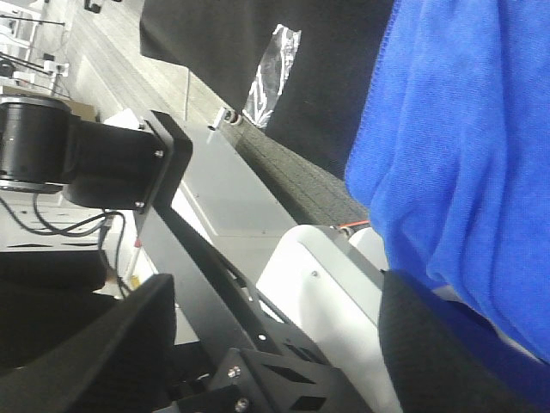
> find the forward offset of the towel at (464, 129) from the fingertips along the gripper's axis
about 5.7 in
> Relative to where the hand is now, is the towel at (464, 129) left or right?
right
